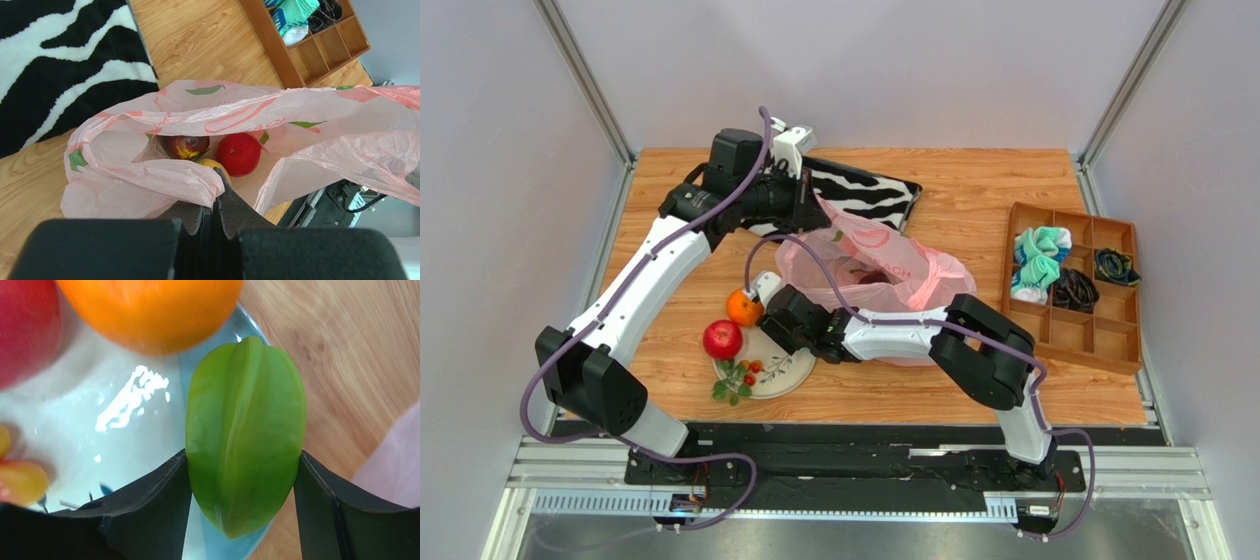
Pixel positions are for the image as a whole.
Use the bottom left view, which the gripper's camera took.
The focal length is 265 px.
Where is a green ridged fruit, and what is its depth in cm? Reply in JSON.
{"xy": [245, 403], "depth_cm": 10.5}
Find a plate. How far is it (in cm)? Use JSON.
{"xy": [124, 403], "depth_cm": 14.7}
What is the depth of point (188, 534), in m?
0.157
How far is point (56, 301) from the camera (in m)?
0.108
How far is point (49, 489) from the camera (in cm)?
14.0
